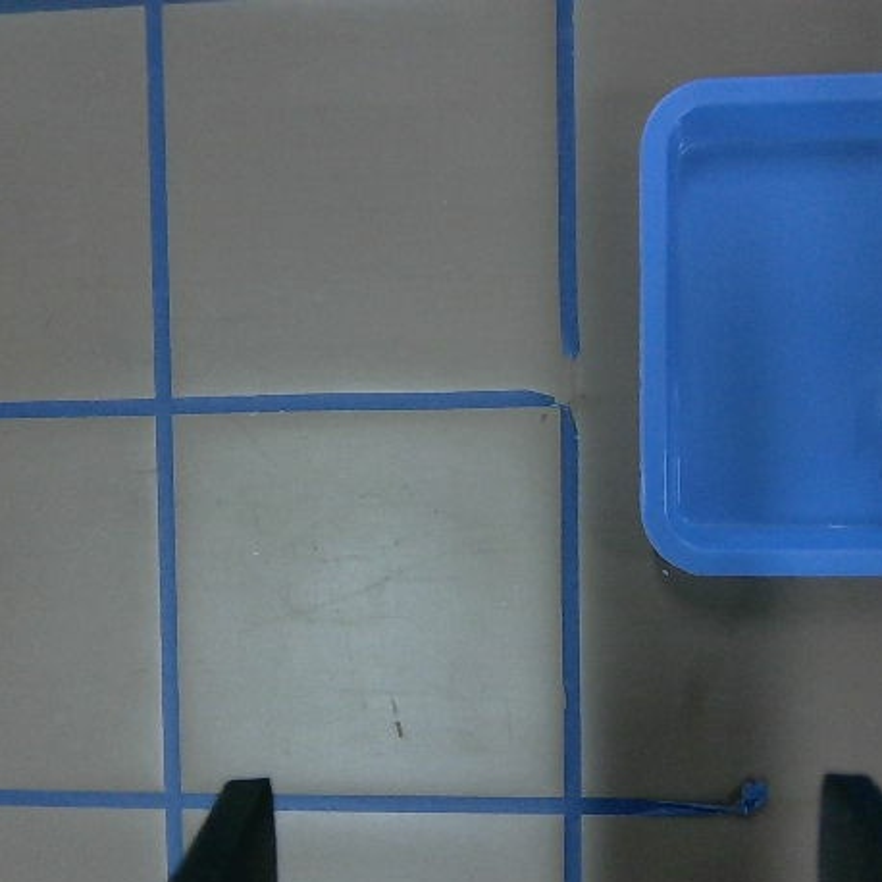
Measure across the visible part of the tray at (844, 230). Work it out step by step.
True size ≈ 26.4 cm
Opposite edges: (867, 76), (867, 574)
Size in the image = 574 - 76 = 498 px
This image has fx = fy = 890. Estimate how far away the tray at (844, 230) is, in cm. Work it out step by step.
Distance from the camera = focal length × true size / size in the image = 890 × 26.4 / 498 = 47.2 cm
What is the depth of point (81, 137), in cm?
53.2
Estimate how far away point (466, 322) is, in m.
0.521
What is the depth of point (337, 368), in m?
0.527
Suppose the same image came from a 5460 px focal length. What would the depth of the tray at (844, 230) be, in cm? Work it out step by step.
Distance from the camera = focal length × true size / size in the image = 5460 × 26.4 / 498 = 289.4 cm
